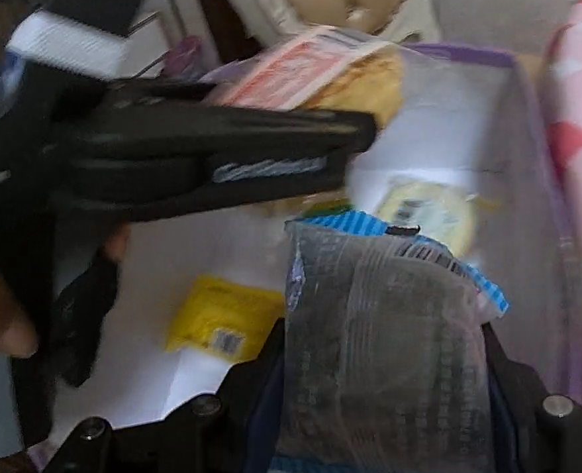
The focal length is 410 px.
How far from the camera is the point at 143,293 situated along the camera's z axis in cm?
25.8

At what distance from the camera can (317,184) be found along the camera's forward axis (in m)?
0.114

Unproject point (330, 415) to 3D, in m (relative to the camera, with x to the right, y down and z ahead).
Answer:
(0.008, 0.044, 0.093)

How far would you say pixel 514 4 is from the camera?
0.882m

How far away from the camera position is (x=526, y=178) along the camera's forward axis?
19.8 cm

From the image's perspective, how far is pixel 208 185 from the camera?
0.093 metres

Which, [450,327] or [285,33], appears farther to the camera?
[285,33]

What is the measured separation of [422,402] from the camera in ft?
0.282

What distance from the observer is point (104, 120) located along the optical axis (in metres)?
0.080

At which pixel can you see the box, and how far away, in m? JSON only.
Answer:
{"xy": [536, 144], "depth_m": 0.169}

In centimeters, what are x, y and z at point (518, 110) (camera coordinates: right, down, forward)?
(13.6, -7.8, 21.3)

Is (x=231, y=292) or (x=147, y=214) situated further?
(x=231, y=292)

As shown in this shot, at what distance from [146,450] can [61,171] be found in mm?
59

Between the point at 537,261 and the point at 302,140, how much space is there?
0.448ft

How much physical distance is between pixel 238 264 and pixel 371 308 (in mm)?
229

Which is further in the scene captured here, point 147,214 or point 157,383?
point 157,383

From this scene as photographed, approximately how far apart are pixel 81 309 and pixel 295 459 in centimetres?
8.4

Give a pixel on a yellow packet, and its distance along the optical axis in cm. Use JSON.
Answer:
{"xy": [222, 316], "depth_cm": 25.8}

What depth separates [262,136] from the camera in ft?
0.314
